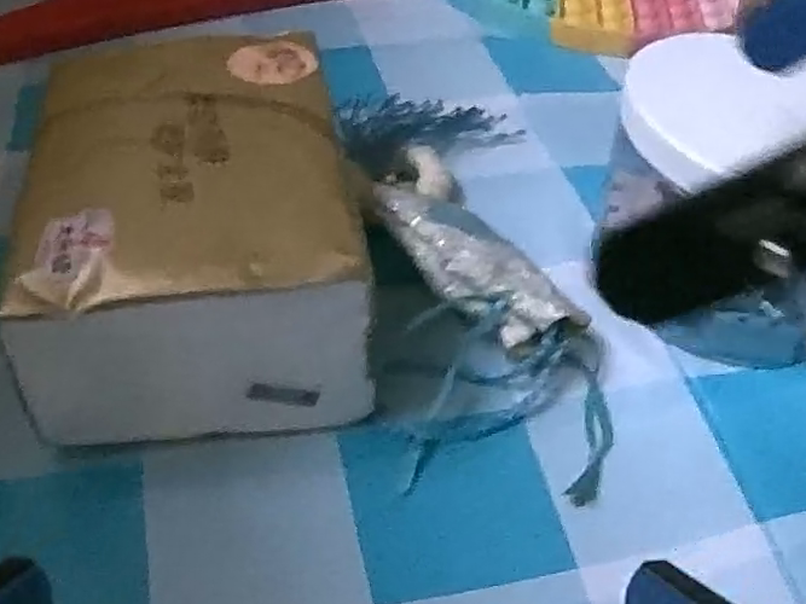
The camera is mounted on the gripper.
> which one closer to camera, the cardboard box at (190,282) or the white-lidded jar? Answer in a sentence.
In the depth comparison of the cardboard box at (190,282) and the white-lidded jar, the closer one is the cardboard box.
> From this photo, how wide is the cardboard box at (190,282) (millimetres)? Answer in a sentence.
In reality, the cardboard box at (190,282) is 90 mm wide.
